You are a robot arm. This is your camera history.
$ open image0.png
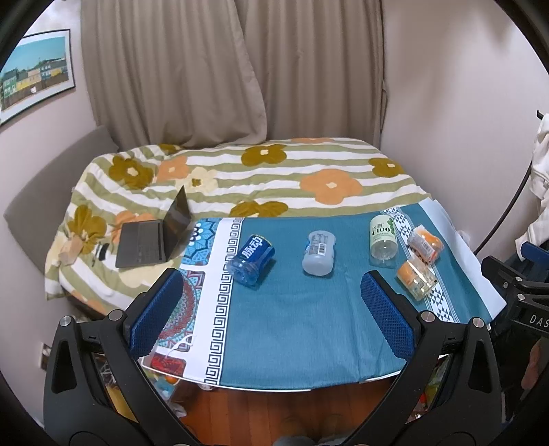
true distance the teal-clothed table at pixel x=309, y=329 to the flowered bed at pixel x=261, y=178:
32.3 inches
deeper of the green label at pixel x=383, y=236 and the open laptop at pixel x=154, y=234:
the open laptop
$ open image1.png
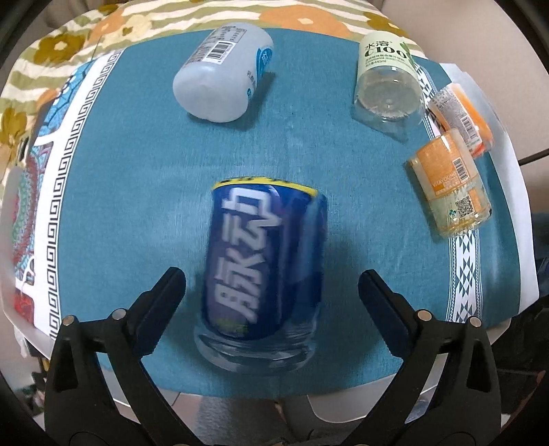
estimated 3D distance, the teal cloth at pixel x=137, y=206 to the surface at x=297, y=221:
5.1 inches
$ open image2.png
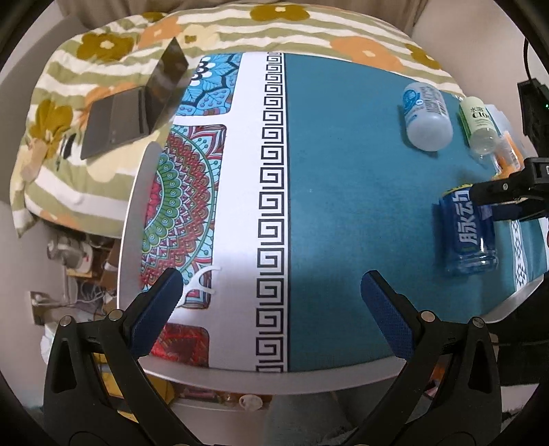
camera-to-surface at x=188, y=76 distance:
19.8 inches
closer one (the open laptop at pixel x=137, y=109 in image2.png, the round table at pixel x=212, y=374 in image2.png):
the round table
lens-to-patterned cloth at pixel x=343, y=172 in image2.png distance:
7.8 inches
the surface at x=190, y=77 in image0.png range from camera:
44.6 inches
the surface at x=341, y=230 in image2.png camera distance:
7.1 inches
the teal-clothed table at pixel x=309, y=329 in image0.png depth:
12.7 inches
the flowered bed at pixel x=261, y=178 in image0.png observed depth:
41.1 inches
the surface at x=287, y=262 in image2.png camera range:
6.7 inches
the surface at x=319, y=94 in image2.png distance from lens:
9.1 inches
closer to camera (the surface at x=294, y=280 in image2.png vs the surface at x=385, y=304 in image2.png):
the surface at x=385, y=304 in image2.png
